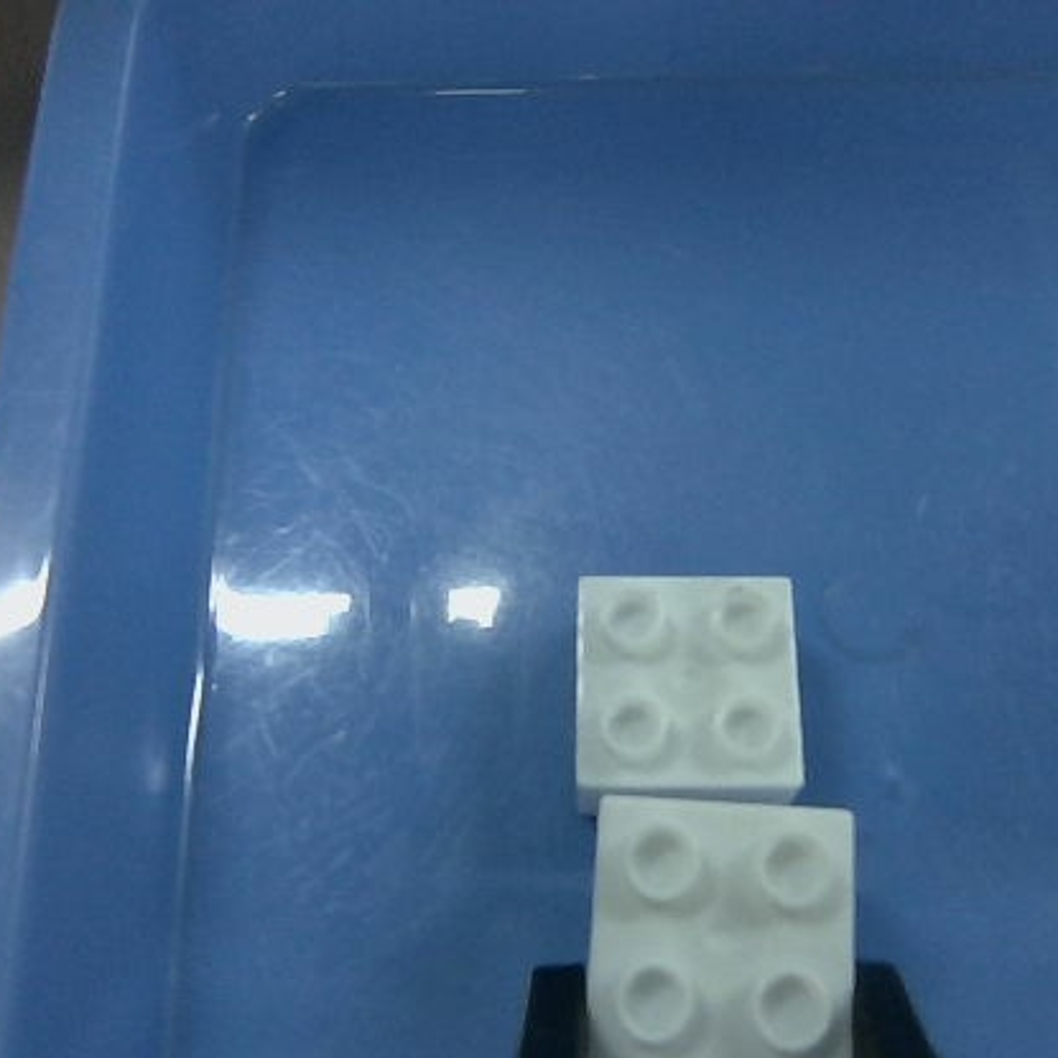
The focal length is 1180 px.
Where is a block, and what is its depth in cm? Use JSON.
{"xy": [717, 975], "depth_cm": 14.2}
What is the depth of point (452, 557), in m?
0.196
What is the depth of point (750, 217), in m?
0.223
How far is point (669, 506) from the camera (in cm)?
20.1
